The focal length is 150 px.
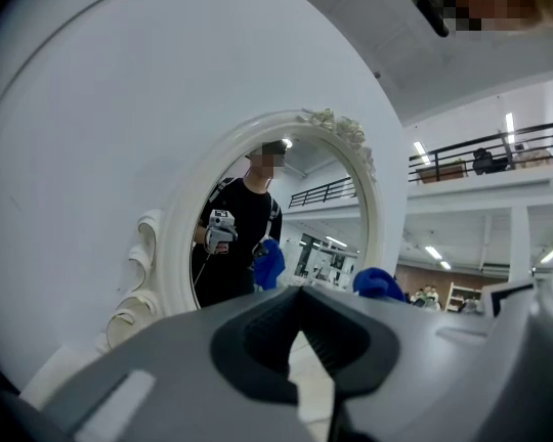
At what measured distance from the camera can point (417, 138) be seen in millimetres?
3161

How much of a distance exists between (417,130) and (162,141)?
5.717m

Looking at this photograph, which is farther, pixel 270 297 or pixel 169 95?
pixel 169 95

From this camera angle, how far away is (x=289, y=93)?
1.020 ft

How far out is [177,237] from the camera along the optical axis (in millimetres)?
232

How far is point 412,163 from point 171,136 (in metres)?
3.740

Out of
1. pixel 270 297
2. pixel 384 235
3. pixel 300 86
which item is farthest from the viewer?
pixel 384 235

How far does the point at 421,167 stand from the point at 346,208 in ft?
5.995

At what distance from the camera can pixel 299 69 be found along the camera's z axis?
328mm

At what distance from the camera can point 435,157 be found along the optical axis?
5.853 feet

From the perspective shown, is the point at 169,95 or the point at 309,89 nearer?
the point at 169,95

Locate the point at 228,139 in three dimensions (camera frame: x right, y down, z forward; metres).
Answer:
(-0.088, -0.144, 0.253)

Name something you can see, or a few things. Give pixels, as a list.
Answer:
- mirror [282, 223]

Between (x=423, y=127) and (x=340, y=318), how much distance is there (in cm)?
563.9

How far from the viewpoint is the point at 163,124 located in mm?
220

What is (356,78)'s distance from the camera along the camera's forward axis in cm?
44.7

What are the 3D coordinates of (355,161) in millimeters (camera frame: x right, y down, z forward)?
(225, -172, 386)

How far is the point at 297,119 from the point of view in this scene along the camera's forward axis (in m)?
0.302
